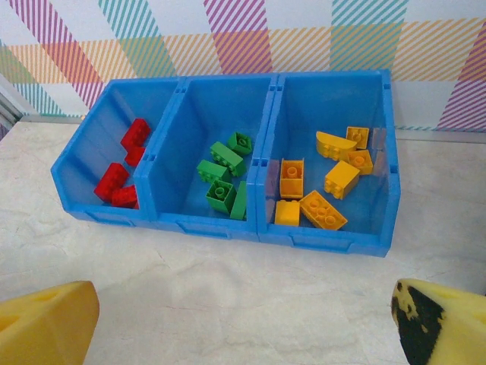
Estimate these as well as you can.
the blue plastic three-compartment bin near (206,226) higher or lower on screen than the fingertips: higher
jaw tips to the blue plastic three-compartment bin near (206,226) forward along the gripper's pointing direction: 26.2 centimetres
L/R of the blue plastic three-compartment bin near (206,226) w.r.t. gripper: left
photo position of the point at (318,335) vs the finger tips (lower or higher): lower
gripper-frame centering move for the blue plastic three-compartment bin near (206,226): left 4.7 centimetres / down 15.4 centimetres
